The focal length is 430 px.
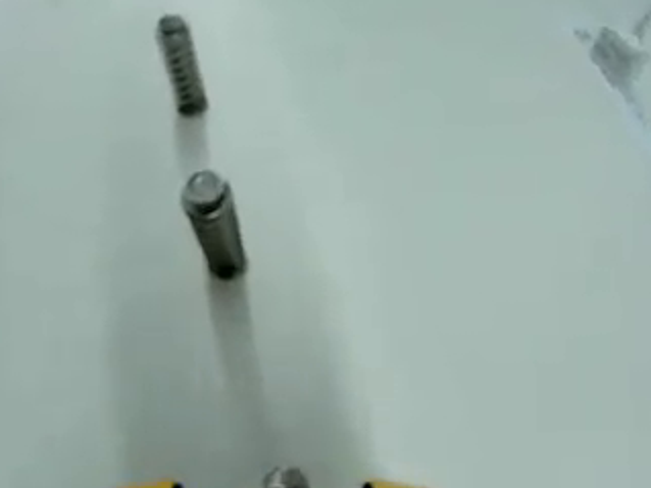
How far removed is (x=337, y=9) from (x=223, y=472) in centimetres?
27.5

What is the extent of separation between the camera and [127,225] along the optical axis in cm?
17.7

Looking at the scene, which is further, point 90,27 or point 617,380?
point 90,27

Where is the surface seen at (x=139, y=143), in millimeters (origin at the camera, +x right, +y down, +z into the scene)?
(-92, -52, 197)

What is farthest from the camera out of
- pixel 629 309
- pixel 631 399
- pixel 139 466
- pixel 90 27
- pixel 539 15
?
pixel 539 15

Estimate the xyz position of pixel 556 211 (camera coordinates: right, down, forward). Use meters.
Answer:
(0.122, -0.019, 0.203)

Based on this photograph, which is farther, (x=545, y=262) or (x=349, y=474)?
(x=545, y=262)

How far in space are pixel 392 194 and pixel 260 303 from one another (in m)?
0.078

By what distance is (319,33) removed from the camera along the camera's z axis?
0.244 metres

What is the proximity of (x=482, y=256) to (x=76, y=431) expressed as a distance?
0.621 ft

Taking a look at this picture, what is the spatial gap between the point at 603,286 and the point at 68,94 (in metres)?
0.315

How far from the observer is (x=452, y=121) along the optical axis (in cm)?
22.1

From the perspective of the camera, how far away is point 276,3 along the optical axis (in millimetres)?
258

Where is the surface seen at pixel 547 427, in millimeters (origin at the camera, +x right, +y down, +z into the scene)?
(99, 75, 155)

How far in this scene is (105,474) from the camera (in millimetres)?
131

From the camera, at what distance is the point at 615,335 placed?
0.578ft

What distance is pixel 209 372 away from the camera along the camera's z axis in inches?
6.04

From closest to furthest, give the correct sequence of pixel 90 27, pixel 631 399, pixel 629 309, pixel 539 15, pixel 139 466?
pixel 139 466
pixel 631 399
pixel 629 309
pixel 90 27
pixel 539 15

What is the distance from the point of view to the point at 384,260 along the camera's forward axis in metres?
0.181

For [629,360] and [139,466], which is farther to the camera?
[629,360]

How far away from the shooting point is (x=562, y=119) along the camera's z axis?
0.772ft

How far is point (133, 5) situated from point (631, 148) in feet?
1.187

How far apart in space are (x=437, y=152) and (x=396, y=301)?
0.274 feet
